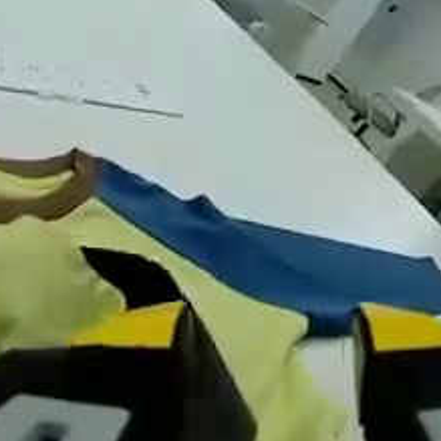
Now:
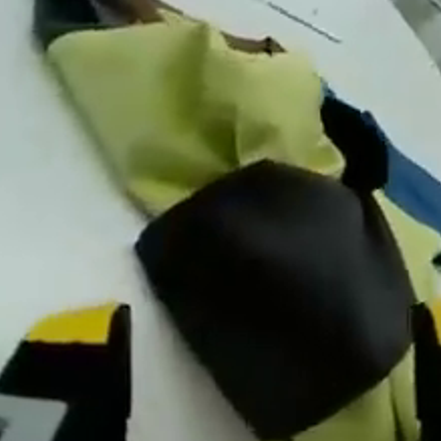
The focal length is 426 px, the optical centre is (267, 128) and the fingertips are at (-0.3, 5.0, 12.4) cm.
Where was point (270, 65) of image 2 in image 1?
[8, 247]
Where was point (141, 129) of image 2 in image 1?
out of view
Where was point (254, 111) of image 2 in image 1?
out of view
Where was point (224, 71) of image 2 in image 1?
out of view
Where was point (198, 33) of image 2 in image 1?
out of view
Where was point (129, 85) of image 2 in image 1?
out of view
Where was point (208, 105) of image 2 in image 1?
out of view
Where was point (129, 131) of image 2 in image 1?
out of view
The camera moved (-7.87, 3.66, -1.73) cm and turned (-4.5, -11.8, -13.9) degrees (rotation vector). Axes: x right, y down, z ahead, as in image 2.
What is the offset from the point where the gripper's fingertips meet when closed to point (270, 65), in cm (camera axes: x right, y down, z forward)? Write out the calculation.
Same point in image 1: (8, 247)
Lens distortion: too large to triangulate
Estimated depth ≈ 17.1 cm
Right of the camera = (x − centre x) × depth ÷ focal length = (270 − 267) × 17.1 ÷ 426 = 0.1 cm
Down from the camera = (y − centre y) × depth ÷ focal length = (65 − 128) × 17.1 ÷ 426 = -2.5 cm
From the fingertips = (right, down, depth) − fingertips = (0.1, -2.5, 17.1) − (-0.3, 5.0, 12.4) = (0.4, -7.5, 4.7) cm
Would closing now pinch that exact spot? no
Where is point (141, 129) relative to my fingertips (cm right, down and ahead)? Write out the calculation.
Same point in image 1: out of view, so can't triangulate
Estimated depth ≈ 16.6 cm
Right of the camera ≈ -5.1 cm
Down from the camera ≈ 0.0 cm
From the fingertips = (right, down, depth) − fingertips = (-5.1, 0.0, 16.6) − (-0.3, 5.0, 12.4) = (-4.8, -5.0, 4.2) cm
Would closing now pinch that exact spot? no
